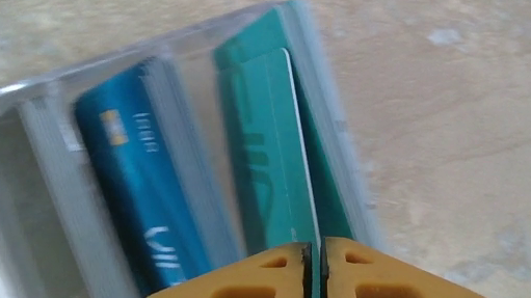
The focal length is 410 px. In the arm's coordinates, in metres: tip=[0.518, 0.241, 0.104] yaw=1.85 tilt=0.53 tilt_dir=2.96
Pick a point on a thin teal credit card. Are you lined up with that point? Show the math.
Thin teal credit card: at (270, 165)
Going straight down, the gripper lands at: (268, 190)
Error right in the image ≈ -0.008 m
Error up in the image ≈ 0.019 m
Image right, in the arm's axes = (cos(yaw), sin(yaw)) = (cos(1.85), sin(1.85)) = (-0.276, 0.961)
Image up, in the arm's axes = (-sin(yaw), cos(yaw)) = (-0.961, -0.276)
Move = error right * image right + error up * image up = -0.008 * (-0.276, 0.961) + 0.019 * (-0.961, -0.276) = (-0.016, -0.013) m
Goal = tip + move = (0.518, 0.241) + (-0.016, -0.013) = (0.502, 0.228) m
Length of the move = sqrt((-0.016)^2 + (-0.013)^2) = 0.021 m
Lined up (within 0.02 m)? 0.021 >= 0.02, so no
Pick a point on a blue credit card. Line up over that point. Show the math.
Blue credit card: at (151, 175)
Going straight down, the gripper lands at: (268, 190)
Error right in the image ≈ -0.040 m
Error up in the image ≈ 0.016 m
Image right, in the arm's axes = (cos(yaw), sin(yaw)) = (cos(1.85), sin(1.85)) = (-0.276, 0.961)
Image up, in the arm's axes = (-sin(yaw), cos(yaw)) = (-0.961, -0.276)
Move = error right * image right + error up * image up = -0.040 * (-0.276, 0.961) + 0.016 * (-0.961, -0.276) = (-0.004, -0.043) m
Goal = tip + move = (0.518, 0.241) + (-0.004, -0.043) = (0.514, 0.198) m
Length of the move = sqrt((-0.004)^2 + (-0.043)^2) = 0.043 m
Lined up before moving (within 0.02 m)? 0.043 >= 0.02, so no
